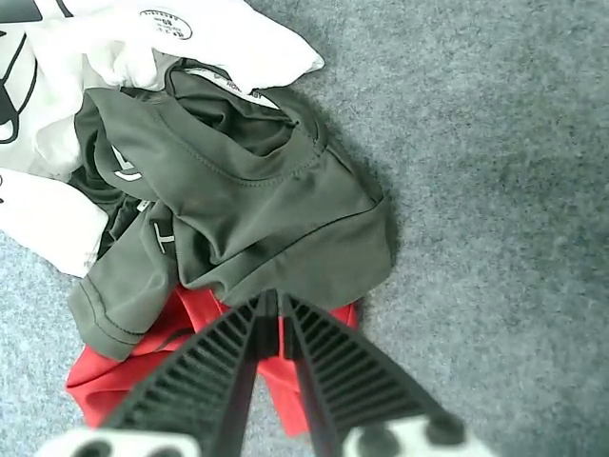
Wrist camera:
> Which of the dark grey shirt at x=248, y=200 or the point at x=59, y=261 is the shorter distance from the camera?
dark grey shirt at x=248, y=200
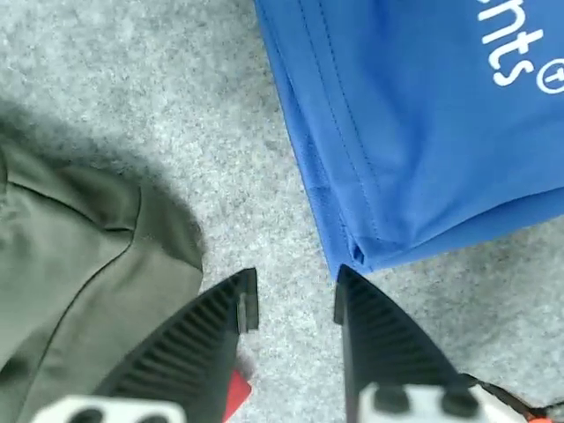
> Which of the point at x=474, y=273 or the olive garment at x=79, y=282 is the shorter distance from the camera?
olive garment at x=79, y=282
